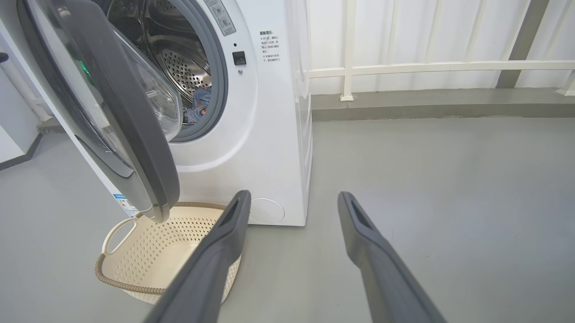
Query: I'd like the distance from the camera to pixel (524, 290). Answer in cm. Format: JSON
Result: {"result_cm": 42.3}
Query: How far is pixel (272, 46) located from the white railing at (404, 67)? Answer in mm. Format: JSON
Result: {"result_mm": 1038}
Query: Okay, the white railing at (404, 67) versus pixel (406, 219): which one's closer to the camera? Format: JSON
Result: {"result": "pixel (406, 219)"}
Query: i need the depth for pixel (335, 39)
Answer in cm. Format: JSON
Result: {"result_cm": 109.7}
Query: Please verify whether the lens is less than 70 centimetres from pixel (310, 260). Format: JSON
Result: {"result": true}
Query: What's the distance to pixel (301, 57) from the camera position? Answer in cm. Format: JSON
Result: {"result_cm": 48.6}
